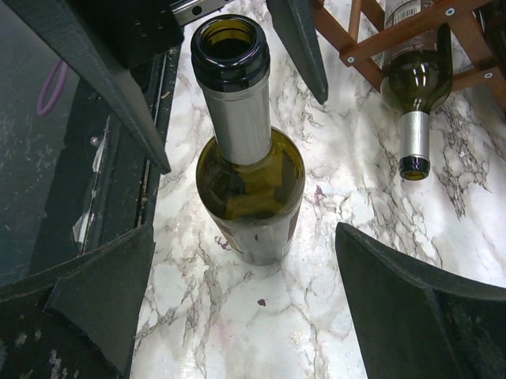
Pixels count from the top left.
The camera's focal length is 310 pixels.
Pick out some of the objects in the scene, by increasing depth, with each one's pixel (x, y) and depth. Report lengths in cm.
1. green glass wine bottle: [251, 176]; 17.2 cm
2. wooden wine rack: [458, 14]; 29.1 cm
3. green glass wine bottle: [417, 72]; 32.9 cm
4. purple elastic band: [41, 110]; 46.4 cm

